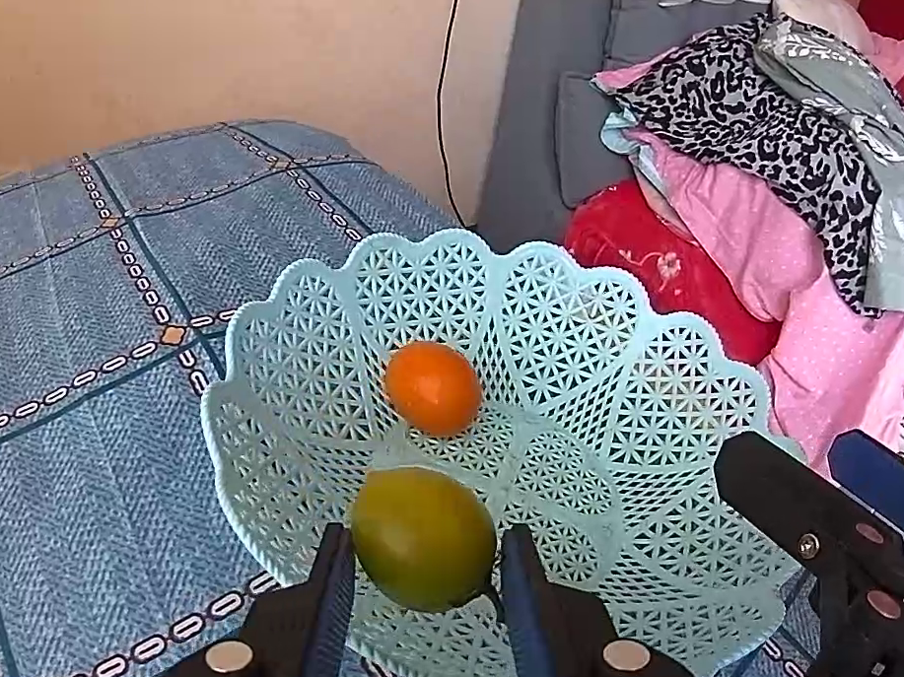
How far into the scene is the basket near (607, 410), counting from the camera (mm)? around 271 mm
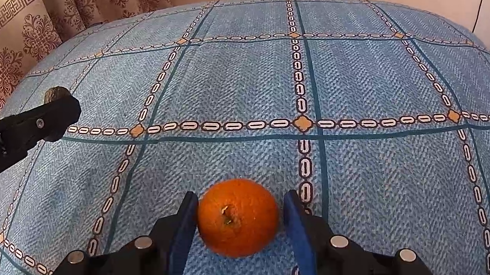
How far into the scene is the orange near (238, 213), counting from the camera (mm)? around 96 mm
